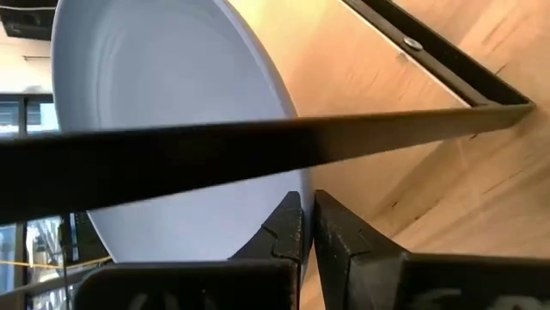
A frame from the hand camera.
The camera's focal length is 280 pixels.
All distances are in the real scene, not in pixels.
Point (365, 192) and point (277, 30) sit about fifteen centimetres from each other.
Point (534, 253) lies at a distance from point (369, 56) of about twelve centimetres.
The actual distance between point (498, 284) and point (253, 207) is close to eleven centimetres.
From where the picture was taken, point (526, 202) is about eleven centimetres away.
From the viewpoint of this photo, point (253, 207) is fourteen centimetres away.
Seen from the camera, point (498, 284) lies at a depth of four centimetres.
